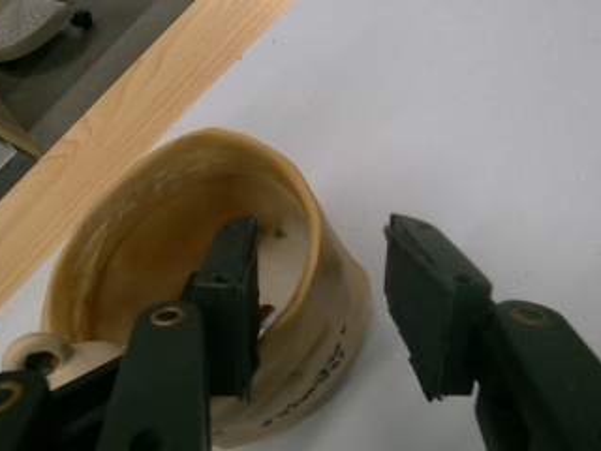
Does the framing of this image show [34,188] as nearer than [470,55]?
No

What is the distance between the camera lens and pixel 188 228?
0.127 metres

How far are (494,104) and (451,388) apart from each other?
0.136 metres

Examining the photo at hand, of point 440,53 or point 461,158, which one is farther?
point 440,53

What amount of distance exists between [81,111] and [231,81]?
1230 millimetres

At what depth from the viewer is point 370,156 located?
0.596 ft

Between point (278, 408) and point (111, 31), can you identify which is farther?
point (111, 31)

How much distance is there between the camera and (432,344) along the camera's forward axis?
0.081 meters

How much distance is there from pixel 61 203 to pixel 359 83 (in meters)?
0.203

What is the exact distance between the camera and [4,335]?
205 millimetres

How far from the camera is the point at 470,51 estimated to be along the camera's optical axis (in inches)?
7.34

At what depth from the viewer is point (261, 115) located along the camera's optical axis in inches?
8.18

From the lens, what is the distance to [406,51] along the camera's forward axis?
7.73 inches

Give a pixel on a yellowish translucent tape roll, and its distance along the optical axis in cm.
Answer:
(149, 237), 11.9 cm

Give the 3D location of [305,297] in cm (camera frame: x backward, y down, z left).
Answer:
(-7.4, 1.3, -0.1)

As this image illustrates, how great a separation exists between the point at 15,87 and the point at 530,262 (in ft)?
5.668

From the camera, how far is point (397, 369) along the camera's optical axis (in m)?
0.147

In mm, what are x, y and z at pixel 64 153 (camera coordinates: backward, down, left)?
(-276, -51, 165)
